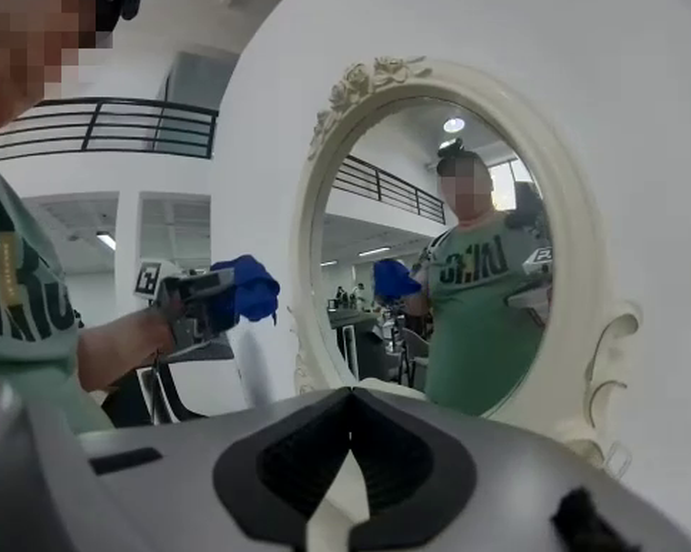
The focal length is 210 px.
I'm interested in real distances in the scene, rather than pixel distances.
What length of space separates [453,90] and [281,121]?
62.5 centimetres

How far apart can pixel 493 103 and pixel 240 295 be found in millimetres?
392

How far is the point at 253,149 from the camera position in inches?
33.77

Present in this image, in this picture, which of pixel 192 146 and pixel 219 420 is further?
pixel 192 146

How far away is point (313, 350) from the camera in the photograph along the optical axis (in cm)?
47.7

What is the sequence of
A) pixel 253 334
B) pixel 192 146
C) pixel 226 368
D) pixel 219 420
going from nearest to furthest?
pixel 219 420 < pixel 226 368 < pixel 253 334 < pixel 192 146

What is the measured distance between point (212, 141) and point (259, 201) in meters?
2.543

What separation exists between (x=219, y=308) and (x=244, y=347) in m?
0.912

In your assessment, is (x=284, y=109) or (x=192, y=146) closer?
(x=284, y=109)

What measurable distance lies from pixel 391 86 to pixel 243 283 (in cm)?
37.1

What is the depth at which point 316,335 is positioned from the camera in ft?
1.583

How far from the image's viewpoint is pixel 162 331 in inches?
10.22

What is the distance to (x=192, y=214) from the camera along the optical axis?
242.3 centimetres

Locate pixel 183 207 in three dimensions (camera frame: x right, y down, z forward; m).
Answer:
(-1.967, -0.842, 2.216)

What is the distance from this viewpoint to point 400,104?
0.303 m

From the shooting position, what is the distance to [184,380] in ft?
1.918

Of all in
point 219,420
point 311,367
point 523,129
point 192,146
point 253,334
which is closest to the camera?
point 219,420

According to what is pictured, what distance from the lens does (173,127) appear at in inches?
82.80

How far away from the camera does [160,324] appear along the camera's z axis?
0.852 ft

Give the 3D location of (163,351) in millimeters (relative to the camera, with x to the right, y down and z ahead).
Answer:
(-276, 113, 260)

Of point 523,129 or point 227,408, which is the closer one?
point 523,129

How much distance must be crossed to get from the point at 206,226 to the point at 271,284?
10.697 ft

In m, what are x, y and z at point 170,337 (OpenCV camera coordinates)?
(-0.257, 0.089, 0.260)
